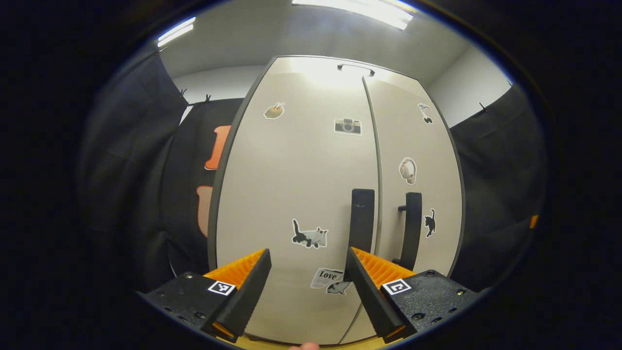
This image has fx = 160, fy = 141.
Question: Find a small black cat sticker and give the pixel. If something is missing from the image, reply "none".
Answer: (430, 223)

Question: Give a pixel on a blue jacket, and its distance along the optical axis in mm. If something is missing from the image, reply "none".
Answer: none

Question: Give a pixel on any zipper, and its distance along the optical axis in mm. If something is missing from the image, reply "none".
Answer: none

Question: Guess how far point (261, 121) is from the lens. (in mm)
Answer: 256 millimeters

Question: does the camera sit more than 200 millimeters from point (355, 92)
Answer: yes

